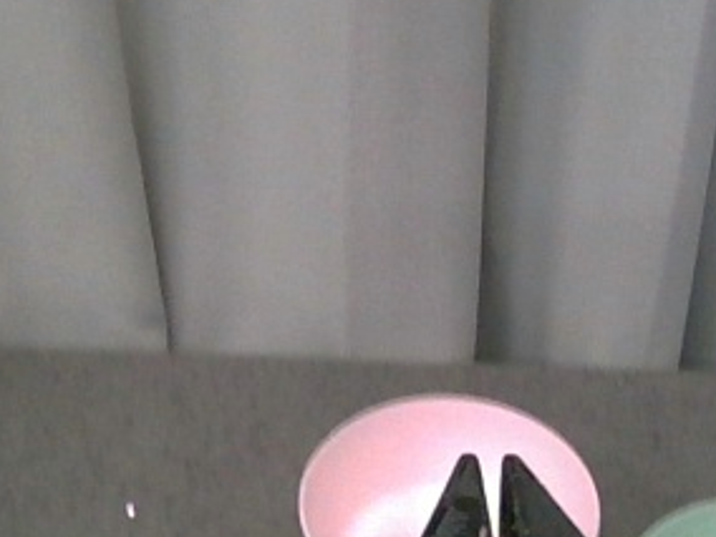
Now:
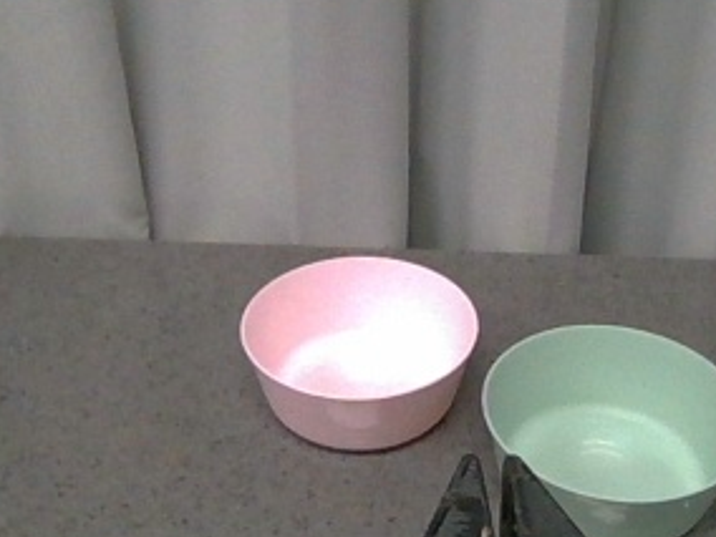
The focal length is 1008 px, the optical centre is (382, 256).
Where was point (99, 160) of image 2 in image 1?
[109, 261]
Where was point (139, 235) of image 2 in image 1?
[157, 346]
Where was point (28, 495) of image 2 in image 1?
out of view
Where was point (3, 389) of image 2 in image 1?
out of view
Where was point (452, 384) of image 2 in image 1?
out of view
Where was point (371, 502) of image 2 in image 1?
out of view
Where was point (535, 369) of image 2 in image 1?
out of view
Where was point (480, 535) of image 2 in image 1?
on the gripper
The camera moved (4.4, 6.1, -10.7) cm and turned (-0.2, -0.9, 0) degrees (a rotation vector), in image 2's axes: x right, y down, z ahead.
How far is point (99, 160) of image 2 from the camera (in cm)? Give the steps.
In image 1: (109, 261)
Lens distortion: small
With the camera's turn undone = (109, 261) rotated by (0.2, 0.9, 0) degrees = (126, 257)
Shift in y = 257 - 160 = 97 px
Pixels from centre = 257 - 256 = 1 px
Depth = (focal length * move down - pixels from centre * move ahead) / shift = (1008 * 6.1 - 1 * (-10.7)) / 97 = (6148.8 - (-10.7)) / 97 = 6159.5 / 97 = 63.5 cm
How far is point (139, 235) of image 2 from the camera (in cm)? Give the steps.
In image 1: (157, 346)
Lens distortion: small
With the camera's turn undone = (157, 346) rotated by (0.2, 0.9, 0) degrees = (174, 342)
Shift in y = 342 - 235 = 107 px
Pixels from centre = 342 - 256 = 86 px
Depth = (focal length * move down - pixels from centre * move ahead) / shift = (1008 * 6.1 - 86 * (-10.7)) / 107 = (6148.8 - (-920.2)) / 107 = 7069 / 107 = 66.1 cm
